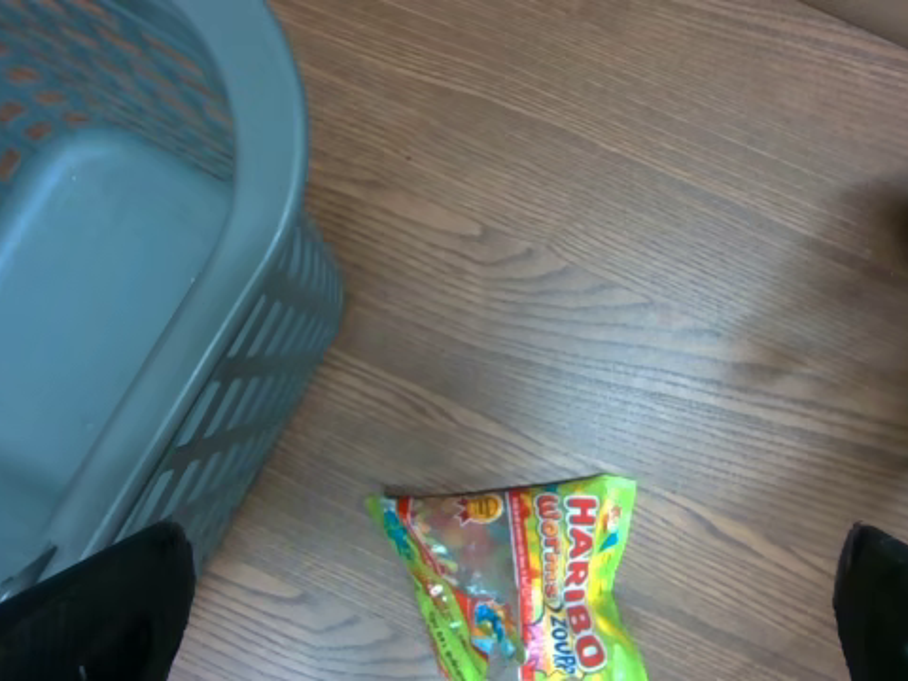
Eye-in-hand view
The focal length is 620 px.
do i go right to grab the grey basket at column 120, row 282? Answer yes or no.

No.

Please report the distance between the lens and the green-and-red crinkly plastic snack packet at column 511, row 551. [centimeters]

38.7 centimeters.

Along the viewing direction, how far away is the grey basket at column 120, row 282 in centimeters?

43.2 centimeters.

